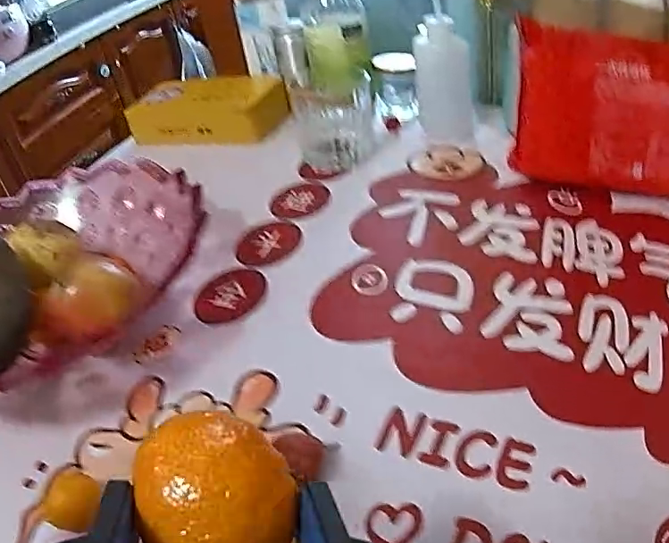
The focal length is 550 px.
What's the camera depth reading for the spot at x=234, y=292, in millimetres? -> 417mm
how far away is the spot at x=278, y=25 from the camera in this shot
Measure in millimetres. -> 640mm
the spot at x=11, y=26 vs the spot at x=555, y=23, which is further away -> the spot at x=11, y=26
Next, the distance between the spot at x=127, y=13 and the spot at x=278, y=25. Measure in millimetres. -> 1209mm
what is distance of the spot at x=401, y=247 to the camera
Measure in millimetres. -> 440mm
Of the two, the spot at x=321, y=42 and the spot at x=127, y=13, which is closest to the camera? -> the spot at x=321, y=42
Calculate the distance from the spot at x=321, y=42 to the spot at x=401, y=247. Measure in millimetres. -> 284mm
